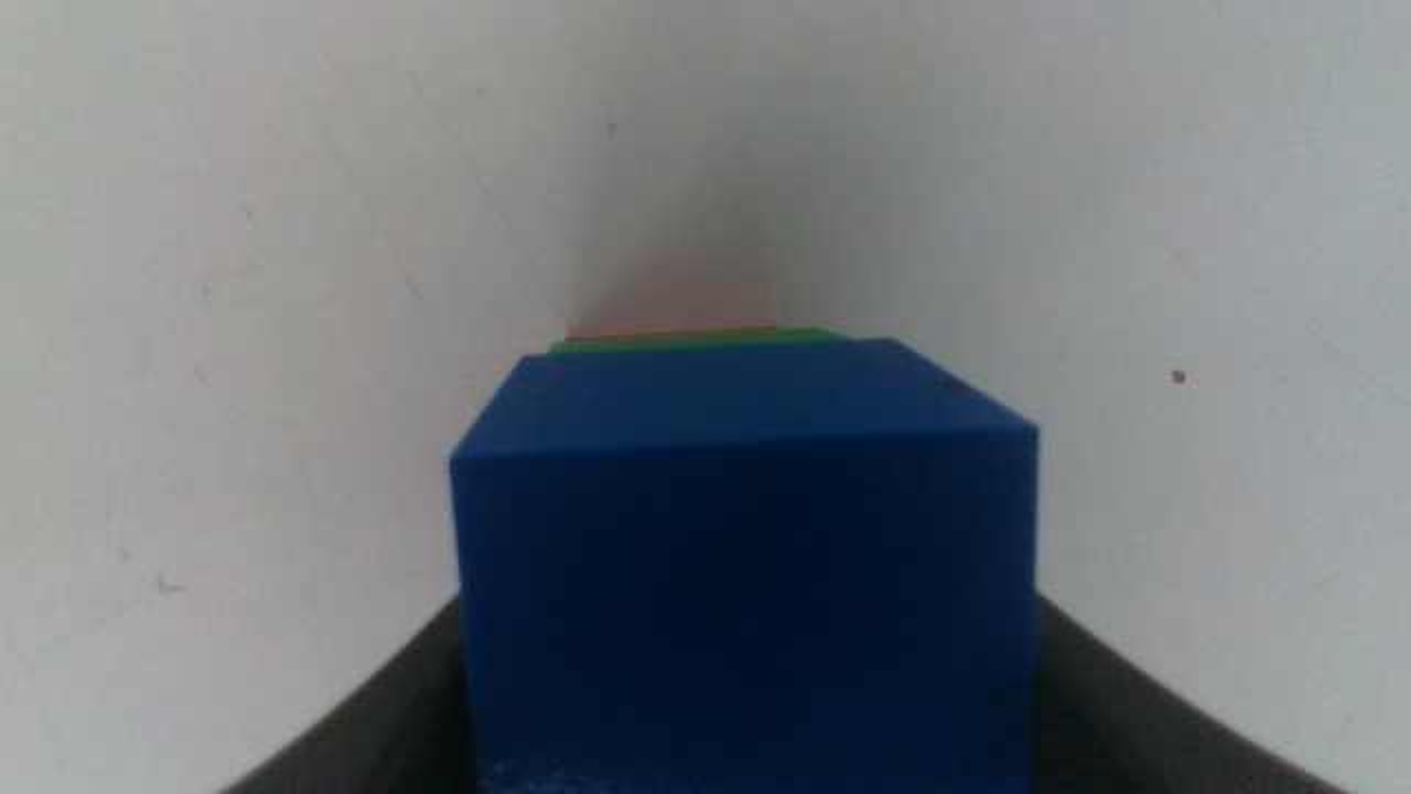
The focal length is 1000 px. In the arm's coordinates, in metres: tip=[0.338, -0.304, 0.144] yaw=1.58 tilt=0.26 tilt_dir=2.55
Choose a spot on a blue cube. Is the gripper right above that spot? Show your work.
Blue cube: at (746, 508)
Where the gripper would land: (738, 657)
Offset right in the image: about -0.004 m
Offset up in the image: about 0.026 m
Image right, in the arm's axes = (cos(yaw), sin(yaw)) = (cos(1.58), sin(1.58)) = (-0.009, 1.000)
Image up, in the arm's axes = (-sin(yaw), cos(yaw)) = (-1.000, -0.009)
Move = offset right * image right + offset up * image up = -0.004 * (-0.009, 1.000) + 0.026 * (-1.000, -0.009) = (-0.026, -0.004) m
Goal = tip + move = (0.338, -0.304) + (-0.026, -0.004) = (0.312, -0.308) m
Distance to move = sqrt((-0.026)^2 + (-0.004)^2) = 0.026 m
Lined up (within 0.02 m)? 0.026 >= 0.02, so no
